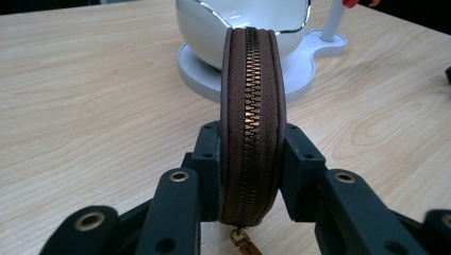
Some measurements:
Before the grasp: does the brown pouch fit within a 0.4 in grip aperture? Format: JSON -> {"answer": false}
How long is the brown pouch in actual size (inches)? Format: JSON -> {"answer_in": 3.5}
